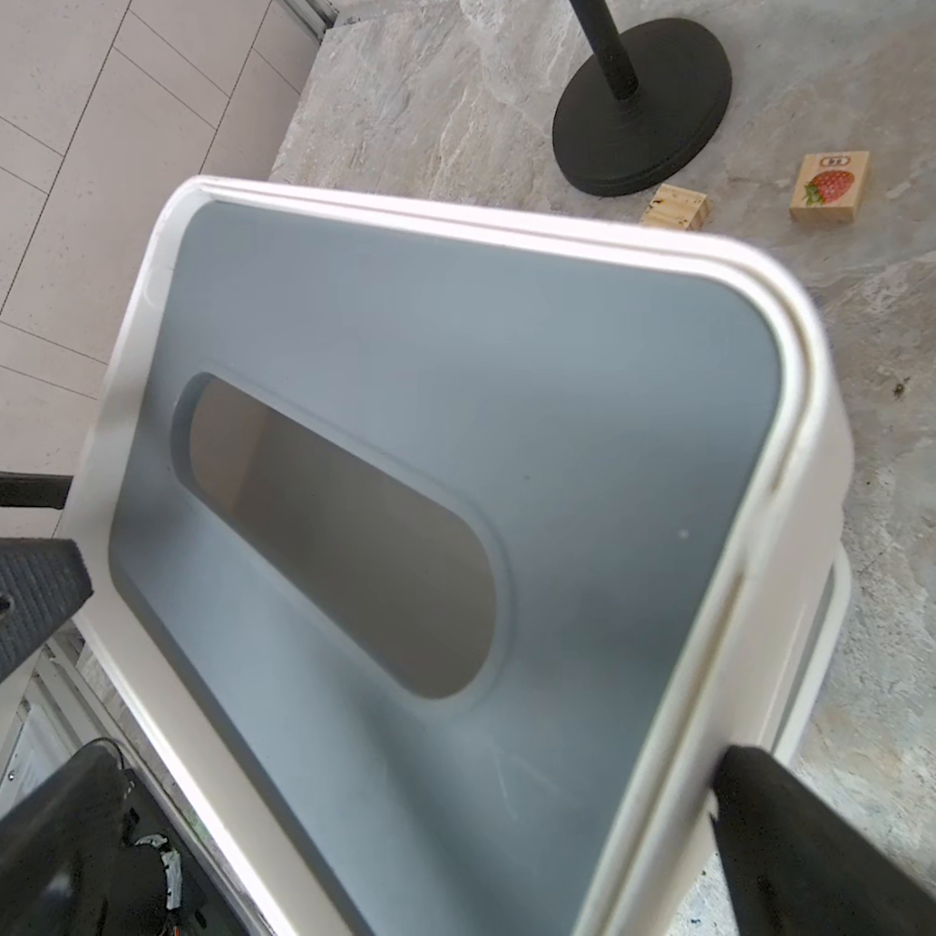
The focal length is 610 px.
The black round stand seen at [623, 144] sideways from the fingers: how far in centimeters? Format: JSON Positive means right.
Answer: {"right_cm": 13.2}
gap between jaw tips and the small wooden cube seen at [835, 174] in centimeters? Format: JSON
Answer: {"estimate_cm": 36.0}
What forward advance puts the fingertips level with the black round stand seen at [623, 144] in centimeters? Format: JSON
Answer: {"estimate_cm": 37.6}
